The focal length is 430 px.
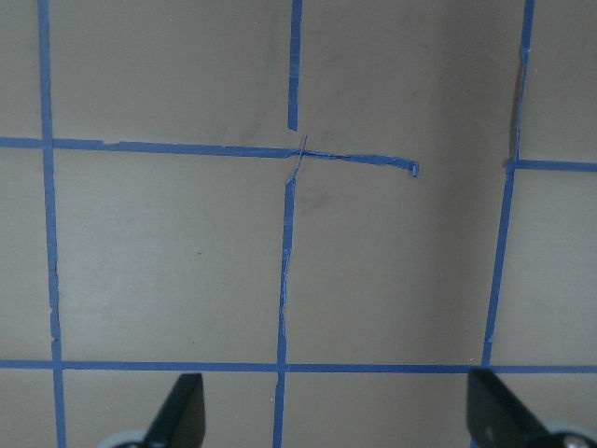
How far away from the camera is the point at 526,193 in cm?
46.6

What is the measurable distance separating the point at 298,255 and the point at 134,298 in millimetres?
180

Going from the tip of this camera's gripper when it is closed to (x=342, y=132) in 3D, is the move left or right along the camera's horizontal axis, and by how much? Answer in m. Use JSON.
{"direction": "right", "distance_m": 0.032}

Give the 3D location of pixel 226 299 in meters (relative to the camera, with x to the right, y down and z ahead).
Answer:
(-0.079, 0.079, 0.465)

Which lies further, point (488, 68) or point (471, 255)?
point (471, 255)

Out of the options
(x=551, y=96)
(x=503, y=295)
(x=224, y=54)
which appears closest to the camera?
(x=224, y=54)

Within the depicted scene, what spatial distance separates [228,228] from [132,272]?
0.110 m

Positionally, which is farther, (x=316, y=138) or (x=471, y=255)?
(x=471, y=255)

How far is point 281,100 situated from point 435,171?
0.578 ft

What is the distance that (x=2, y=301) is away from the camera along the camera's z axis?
0.450 m

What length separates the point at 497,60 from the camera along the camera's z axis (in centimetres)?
43.9

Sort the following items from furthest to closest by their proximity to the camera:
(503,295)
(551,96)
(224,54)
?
1. (503,295)
2. (551,96)
3. (224,54)

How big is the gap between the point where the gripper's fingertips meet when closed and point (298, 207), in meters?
0.303

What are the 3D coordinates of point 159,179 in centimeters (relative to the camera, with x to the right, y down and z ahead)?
(-14.2, -4.7, 43.8)

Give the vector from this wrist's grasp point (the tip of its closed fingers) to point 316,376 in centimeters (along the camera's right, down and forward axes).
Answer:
(0.7, 11.3, 32.8)

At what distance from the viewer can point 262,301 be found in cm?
46.8

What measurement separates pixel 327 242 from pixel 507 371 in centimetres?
26.5

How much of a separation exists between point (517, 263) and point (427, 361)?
0.149 meters

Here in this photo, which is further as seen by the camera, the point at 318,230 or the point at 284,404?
the point at 284,404

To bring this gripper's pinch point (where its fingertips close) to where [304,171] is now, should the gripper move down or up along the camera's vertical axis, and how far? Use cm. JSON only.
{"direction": "up", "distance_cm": 11.4}

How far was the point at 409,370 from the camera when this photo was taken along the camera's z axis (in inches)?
19.46

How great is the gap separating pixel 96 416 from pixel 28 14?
0.419 m

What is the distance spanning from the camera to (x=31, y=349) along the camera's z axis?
461 millimetres

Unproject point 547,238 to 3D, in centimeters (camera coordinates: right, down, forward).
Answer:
(27.3, 1.4, 47.7)

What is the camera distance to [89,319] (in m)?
0.459

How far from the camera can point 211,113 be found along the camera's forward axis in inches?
16.95

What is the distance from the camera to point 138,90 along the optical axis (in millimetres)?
422
